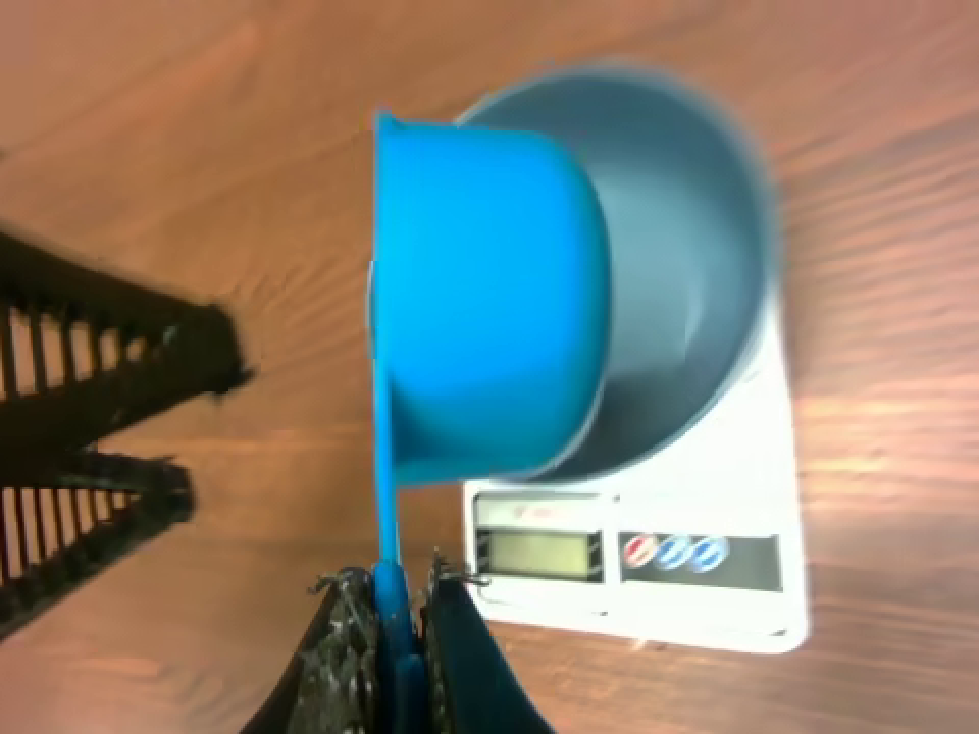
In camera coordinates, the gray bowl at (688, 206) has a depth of 0.288 m.
